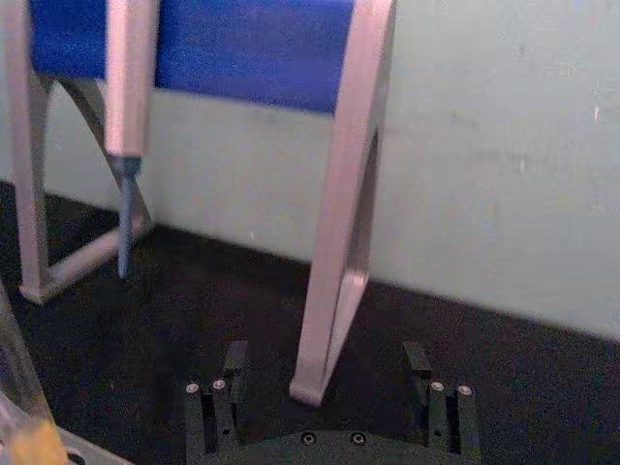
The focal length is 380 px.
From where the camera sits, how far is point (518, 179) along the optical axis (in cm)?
33.4

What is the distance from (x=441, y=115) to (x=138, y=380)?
1.095 feet

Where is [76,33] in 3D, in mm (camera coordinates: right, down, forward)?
(-173, -149, 283)

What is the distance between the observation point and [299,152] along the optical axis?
0.40 meters

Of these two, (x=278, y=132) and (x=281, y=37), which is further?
(x=278, y=132)

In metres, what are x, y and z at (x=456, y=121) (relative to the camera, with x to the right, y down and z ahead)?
(0.129, -0.096, 0.329)

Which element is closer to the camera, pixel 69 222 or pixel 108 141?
pixel 108 141

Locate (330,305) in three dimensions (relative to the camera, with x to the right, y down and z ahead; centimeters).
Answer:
(1.6, 5.0, 26.2)

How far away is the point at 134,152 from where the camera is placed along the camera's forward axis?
0.26 metres

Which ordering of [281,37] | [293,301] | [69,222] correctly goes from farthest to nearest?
[69,222] > [293,301] > [281,37]

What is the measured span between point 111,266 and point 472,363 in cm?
37.7

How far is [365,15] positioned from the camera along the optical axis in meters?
0.21

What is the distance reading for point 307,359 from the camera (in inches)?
11.13

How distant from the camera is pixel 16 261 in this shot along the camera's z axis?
0.42 meters

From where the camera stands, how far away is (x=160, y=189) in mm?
480

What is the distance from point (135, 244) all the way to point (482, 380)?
0.40 metres

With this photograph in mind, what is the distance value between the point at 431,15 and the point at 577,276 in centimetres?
26.8

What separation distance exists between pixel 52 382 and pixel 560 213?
443 millimetres

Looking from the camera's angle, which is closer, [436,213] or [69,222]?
[436,213]

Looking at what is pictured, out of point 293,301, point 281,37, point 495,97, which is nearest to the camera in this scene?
point 281,37

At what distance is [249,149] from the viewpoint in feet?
1.35

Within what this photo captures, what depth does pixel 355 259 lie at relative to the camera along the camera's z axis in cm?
39.0

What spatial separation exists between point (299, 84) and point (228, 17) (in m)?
0.07
